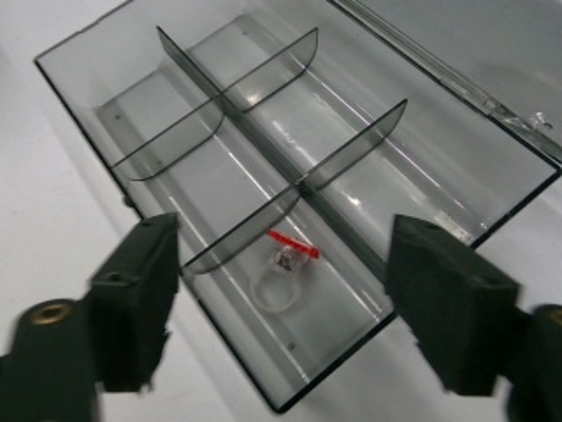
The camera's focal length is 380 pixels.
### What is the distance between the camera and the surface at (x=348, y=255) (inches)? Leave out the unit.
6.7

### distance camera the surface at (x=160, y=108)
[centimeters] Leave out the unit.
20.7

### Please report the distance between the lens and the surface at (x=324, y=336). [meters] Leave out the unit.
0.159

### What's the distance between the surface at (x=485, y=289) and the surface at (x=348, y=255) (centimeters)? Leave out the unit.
10.3

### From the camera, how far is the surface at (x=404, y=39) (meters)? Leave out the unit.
0.214

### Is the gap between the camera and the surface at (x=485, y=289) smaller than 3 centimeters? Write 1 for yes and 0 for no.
0

